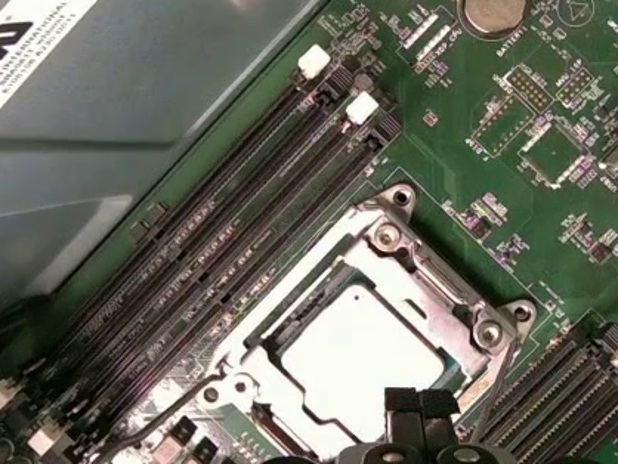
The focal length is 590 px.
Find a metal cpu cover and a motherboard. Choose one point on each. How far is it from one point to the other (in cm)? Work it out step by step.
Metal cpu cover: pixel (370, 315), depth: about 18.9 cm
Motherboard: pixel (472, 172), depth: about 19.4 cm
Difference across the image: about 5.7 cm
Depth difference = 19.4 - 18.9 = 0.5 cm
Total distance = sqrt(difference across the image^2 + depth difference^2) = sqrt(5.7^2 + 0.5^2) = 5.7 cm
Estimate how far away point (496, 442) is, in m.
0.194
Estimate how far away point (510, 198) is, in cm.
19.4
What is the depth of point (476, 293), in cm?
19.1
